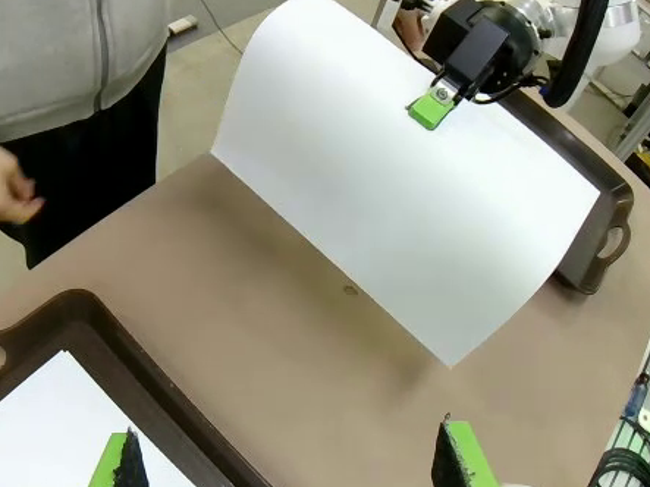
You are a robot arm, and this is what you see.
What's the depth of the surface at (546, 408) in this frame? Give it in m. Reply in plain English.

0.552 metres.

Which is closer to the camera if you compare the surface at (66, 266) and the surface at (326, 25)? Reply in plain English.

The surface at (326, 25).

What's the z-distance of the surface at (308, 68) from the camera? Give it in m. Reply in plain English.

The surface at (308, 68) sits about 0.398 metres away.

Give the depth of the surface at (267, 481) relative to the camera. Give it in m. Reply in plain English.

Its depth is about 0.438 metres.

